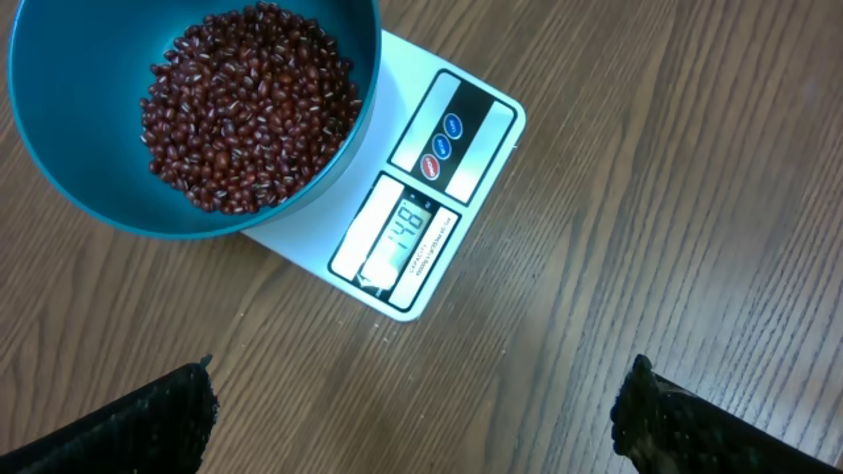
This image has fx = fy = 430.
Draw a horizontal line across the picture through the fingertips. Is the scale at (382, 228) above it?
yes
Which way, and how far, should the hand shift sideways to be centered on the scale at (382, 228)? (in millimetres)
24 left
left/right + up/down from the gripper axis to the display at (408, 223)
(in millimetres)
8 left, 32 down
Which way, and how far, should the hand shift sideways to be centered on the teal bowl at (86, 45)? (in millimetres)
170 left
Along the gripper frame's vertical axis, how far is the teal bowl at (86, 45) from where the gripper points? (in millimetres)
66 up
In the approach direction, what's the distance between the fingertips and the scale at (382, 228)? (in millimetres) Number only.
160
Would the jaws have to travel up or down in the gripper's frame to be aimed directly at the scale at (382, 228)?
down
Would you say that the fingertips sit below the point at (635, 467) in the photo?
no
